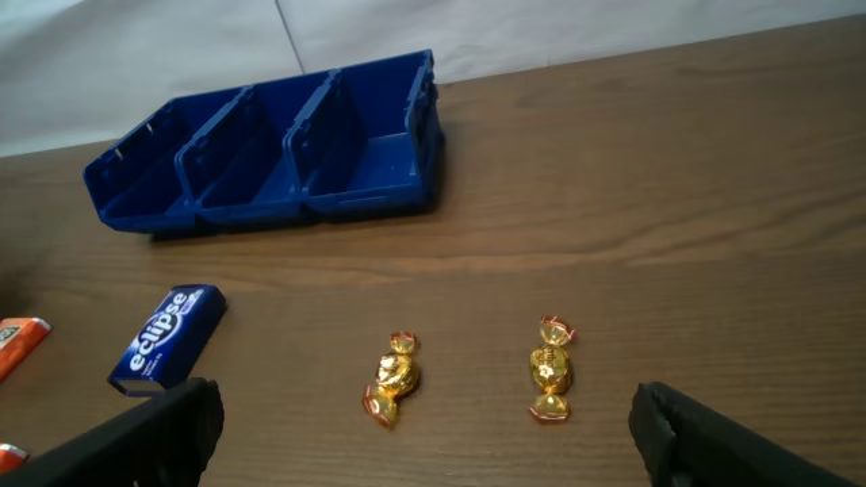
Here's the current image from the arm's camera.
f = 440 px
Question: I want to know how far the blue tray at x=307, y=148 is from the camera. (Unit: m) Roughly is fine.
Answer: 0.36 meters

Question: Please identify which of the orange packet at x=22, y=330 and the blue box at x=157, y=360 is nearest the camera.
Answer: the blue box

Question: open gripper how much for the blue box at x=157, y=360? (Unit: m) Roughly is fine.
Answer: 0.04 meters

